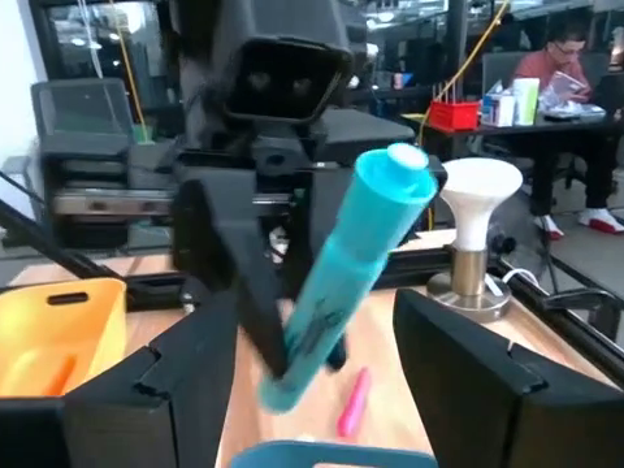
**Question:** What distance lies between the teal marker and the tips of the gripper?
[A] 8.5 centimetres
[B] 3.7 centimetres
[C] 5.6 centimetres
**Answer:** [B]

